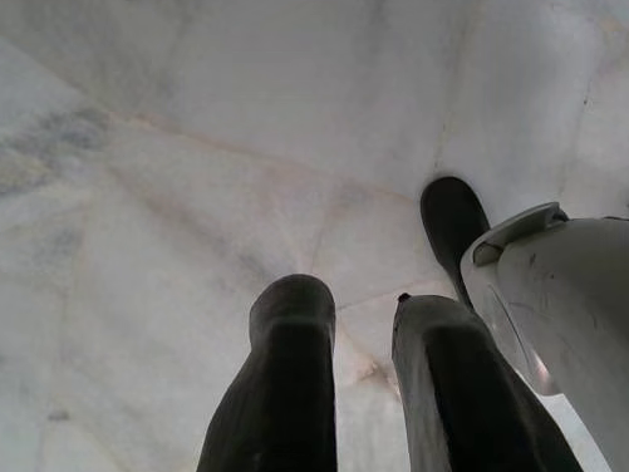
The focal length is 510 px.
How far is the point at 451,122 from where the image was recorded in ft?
2.014

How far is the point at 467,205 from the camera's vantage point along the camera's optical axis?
598mm

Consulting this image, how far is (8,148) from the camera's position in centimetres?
68.6

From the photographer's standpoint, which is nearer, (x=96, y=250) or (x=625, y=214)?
(x=625, y=214)

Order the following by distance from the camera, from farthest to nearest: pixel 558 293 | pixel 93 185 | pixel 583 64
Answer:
pixel 93 185
pixel 583 64
pixel 558 293

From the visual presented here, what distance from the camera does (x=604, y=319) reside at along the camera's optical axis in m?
0.151

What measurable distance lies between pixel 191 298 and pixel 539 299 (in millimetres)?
539

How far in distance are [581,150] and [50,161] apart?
667 mm

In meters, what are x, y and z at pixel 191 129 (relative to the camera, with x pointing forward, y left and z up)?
(0.653, 0.155, 0.134)

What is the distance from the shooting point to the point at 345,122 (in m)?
0.629

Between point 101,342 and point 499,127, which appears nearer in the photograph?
point 499,127

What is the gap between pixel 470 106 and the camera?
610 millimetres

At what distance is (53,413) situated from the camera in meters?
0.734

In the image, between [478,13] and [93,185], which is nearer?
[478,13]

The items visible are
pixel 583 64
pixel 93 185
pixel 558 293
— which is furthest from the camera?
pixel 93 185

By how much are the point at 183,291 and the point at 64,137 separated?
0.835 ft

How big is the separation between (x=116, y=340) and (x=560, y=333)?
649mm

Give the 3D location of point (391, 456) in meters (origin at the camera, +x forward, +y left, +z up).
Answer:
(0.680, -0.103, -0.297)

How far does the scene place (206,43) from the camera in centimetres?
63.7

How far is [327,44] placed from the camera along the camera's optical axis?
2.043 ft

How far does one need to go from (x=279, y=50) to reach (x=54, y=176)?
33.9 centimetres

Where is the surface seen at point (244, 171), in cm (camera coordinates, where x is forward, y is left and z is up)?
(65.1, 8.8, 8.1)

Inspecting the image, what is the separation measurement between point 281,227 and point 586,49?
1.355ft
